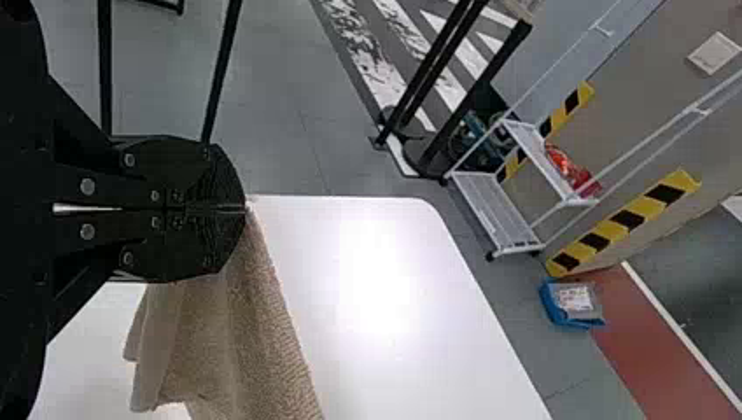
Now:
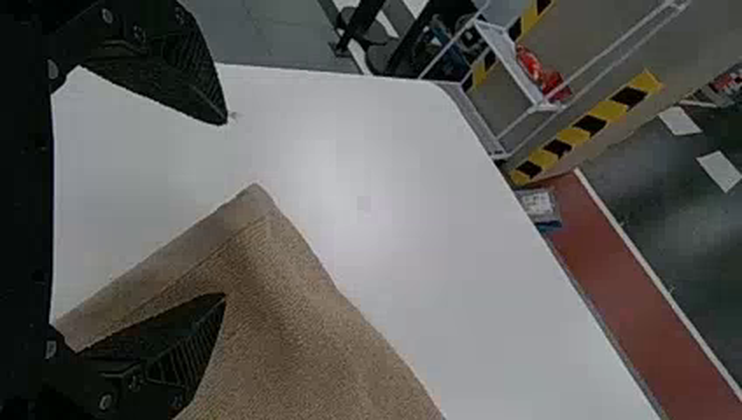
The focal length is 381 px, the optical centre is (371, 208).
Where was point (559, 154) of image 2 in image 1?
[596, 248]
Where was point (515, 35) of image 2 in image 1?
[545, 133]
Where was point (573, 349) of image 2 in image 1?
out of view
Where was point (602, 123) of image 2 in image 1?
[641, 218]
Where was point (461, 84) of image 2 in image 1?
[495, 175]
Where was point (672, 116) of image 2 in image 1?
[735, 206]
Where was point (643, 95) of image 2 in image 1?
[679, 193]
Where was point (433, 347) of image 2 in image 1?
out of view
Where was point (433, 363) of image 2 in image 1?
out of view
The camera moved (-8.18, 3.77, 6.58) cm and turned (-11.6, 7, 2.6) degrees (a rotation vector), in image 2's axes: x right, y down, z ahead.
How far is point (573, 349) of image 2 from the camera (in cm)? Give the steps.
In image 1: out of view, so can't triangulate
Depth by eye ≈ 39.1 cm
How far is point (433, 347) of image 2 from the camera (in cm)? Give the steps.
In image 1: out of view, so can't triangulate
Depth by eye ≈ 30.5 cm
